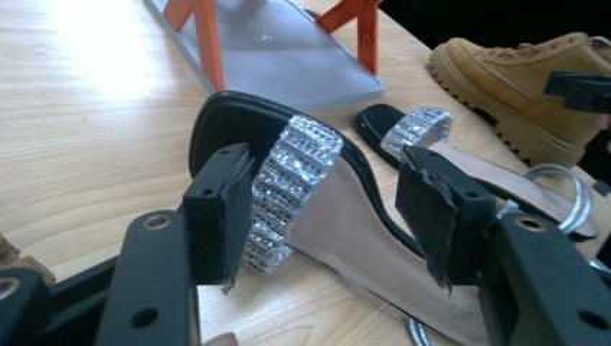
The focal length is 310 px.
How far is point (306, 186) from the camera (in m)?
0.156
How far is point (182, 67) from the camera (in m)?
0.320
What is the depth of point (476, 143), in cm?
43.2
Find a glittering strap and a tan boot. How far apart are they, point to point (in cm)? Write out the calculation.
Glittering strap: at (296, 166), depth ≈ 15.6 cm
Tan boot: at (494, 78), depth ≈ 45.5 cm
Offset across the image ≈ 31.3 cm
Depth offset = 45.5 - 15.6 = 29.9 cm
Total distance = sqrt(offset across the image^2 + depth offset^2) = sqrt(31.3^2 + 29.9^2) = 43.3 cm
